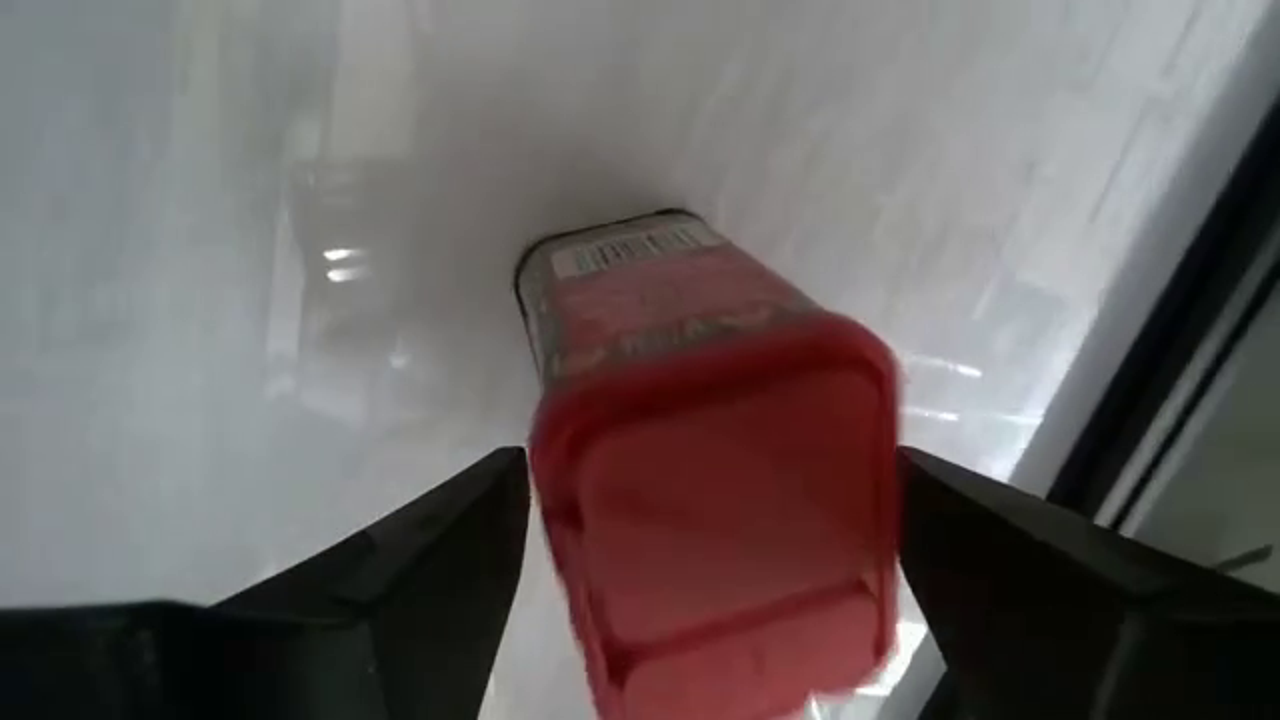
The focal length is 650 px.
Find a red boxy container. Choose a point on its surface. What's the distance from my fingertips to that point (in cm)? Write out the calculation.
Where the fingertips would meet: pixel (714, 473), depth ≈ 10.9 cm
Red boxy container: pixel (691, 429), depth ≈ 8.0 cm
Forward = object depth − fingertip depth = 8.0 − 10.9 = -2.9 cm
Right of the fingertips ≈ -0.6 cm
Down from the fingertips ≈ -1.0 cm
Distance = √(forward² + right² + down²) = √((-2.9)² + (-0.6)² + (-1.0)²) = 3.1 cm
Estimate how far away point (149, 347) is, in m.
0.140
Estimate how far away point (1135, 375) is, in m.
0.198
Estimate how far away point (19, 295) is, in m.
0.131
